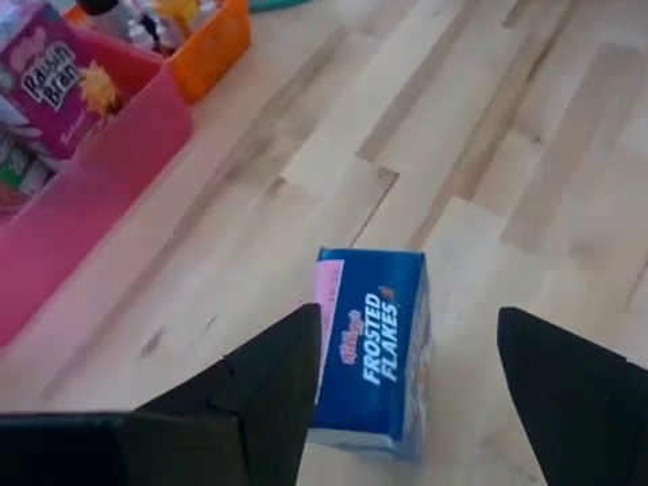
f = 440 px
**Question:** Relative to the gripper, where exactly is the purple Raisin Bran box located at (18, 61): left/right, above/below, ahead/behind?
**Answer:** left 9.5 inches / up 2.9 inches / forward 8.2 inches

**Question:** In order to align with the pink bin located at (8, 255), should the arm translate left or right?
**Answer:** left

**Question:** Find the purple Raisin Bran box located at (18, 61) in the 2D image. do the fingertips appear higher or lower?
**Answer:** lower

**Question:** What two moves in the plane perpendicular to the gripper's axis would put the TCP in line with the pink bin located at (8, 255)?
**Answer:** left 9.8 inches / down 1.9 inches

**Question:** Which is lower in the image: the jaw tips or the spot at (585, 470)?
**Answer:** the spot at (585, 470)

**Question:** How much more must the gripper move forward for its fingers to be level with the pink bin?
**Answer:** 6.6 inches

